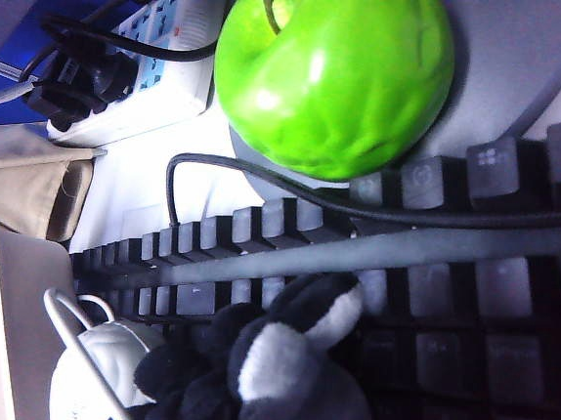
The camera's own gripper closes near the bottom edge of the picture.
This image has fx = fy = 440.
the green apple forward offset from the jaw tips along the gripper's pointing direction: 6.6 centimeters
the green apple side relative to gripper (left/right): Right
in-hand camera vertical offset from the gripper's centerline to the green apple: 5.0 centimeters up
